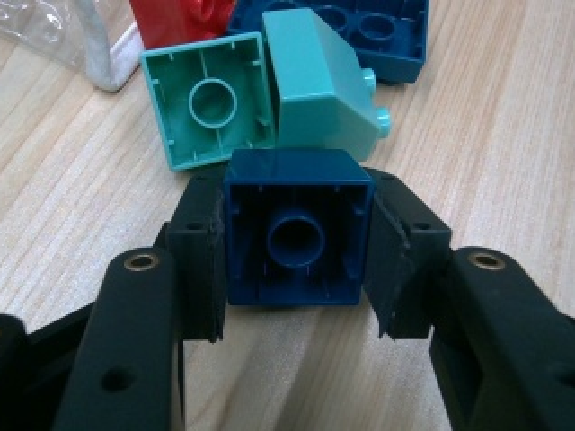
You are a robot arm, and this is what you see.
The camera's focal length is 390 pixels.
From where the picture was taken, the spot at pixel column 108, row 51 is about 12 centimetres away.
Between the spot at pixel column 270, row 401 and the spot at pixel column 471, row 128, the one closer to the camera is the spot at pixel column 270, row 401.
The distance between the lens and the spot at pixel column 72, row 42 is 14 centimetres.
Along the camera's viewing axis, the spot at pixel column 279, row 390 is 9 centimetres out.
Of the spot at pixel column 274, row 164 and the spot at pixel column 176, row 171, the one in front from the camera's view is the spot at pixel column 274, row 164.
